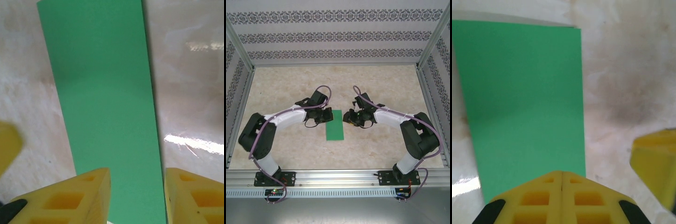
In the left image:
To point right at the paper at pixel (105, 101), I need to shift 0.9 in left and 0.0 in up.
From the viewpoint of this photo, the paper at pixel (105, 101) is 6.3 in away.
